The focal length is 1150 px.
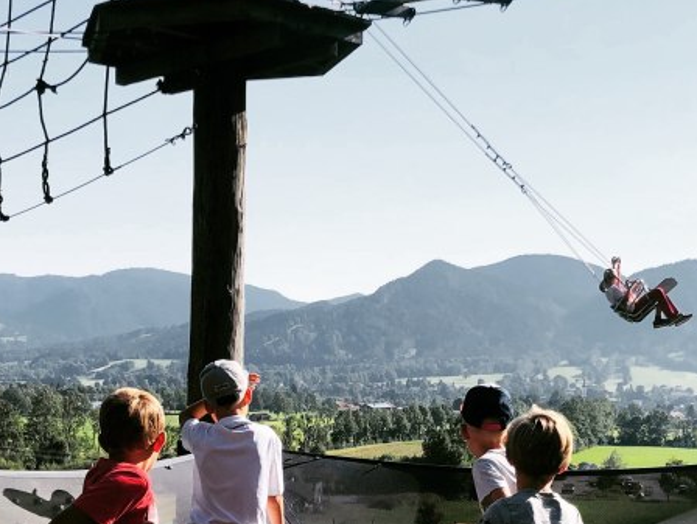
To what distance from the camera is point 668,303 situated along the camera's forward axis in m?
7.31

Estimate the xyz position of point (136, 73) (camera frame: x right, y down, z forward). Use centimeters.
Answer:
(-71, -63, 383)

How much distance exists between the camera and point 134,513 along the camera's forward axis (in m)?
2.57

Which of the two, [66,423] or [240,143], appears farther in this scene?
[66,423]

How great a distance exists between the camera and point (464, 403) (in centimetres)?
299

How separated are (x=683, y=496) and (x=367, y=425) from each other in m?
67.5

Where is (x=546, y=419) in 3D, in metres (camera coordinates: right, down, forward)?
(0.44, 0.35, 2.58)

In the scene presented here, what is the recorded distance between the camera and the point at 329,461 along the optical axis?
4.33 meters

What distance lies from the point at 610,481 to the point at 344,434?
211 feet

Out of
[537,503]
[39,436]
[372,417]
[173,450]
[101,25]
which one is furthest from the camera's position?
[372,417]

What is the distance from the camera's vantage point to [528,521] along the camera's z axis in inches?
100

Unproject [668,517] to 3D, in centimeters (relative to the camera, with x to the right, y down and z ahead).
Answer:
(113, 91, 413)

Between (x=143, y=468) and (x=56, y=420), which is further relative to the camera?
(x=56, y=420)

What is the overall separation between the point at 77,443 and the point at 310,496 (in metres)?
54.7

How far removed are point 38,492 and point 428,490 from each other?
1.42m

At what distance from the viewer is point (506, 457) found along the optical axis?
282cm

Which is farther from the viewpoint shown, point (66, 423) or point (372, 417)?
point (372, 417)

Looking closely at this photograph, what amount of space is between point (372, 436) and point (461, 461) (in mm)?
36665

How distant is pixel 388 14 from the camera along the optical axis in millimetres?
4716

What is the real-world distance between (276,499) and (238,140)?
132cm

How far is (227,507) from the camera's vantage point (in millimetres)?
2774

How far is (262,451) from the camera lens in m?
2.77

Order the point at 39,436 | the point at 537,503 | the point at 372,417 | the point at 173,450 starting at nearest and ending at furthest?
the point at 537,503 → the point at 173,450 → the point at 39,436 → the point at 372,417
